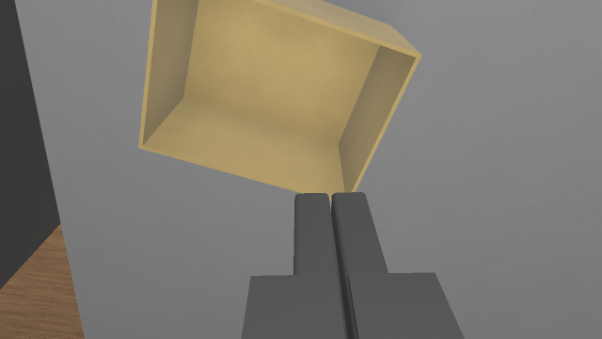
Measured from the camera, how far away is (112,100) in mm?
308

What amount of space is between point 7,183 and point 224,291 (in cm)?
59.2

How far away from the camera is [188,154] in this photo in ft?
0.774

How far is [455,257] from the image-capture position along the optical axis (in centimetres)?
39.3

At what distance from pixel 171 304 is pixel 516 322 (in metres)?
0.426

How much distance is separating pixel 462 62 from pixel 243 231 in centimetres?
25.8

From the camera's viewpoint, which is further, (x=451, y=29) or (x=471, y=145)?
(x=471, y=145)

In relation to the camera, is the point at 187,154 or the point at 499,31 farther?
the point at 499,31

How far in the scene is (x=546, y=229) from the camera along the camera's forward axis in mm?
370

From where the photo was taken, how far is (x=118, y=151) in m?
0.333

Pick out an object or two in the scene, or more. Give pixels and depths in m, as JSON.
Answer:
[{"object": "bin", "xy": [272, 88], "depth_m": 0.296}]

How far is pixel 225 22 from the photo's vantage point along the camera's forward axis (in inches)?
10.64

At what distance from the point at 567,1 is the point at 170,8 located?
27.4 cm

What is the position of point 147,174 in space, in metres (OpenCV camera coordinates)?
(-0.147, 0.005, 0.346)

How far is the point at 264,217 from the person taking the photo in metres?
0.370

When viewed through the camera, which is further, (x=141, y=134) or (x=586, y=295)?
(x=586, y=295)

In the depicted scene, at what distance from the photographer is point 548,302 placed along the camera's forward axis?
427 mm

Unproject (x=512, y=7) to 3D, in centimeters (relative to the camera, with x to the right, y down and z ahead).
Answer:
(15.4, -11.8, 26.3)
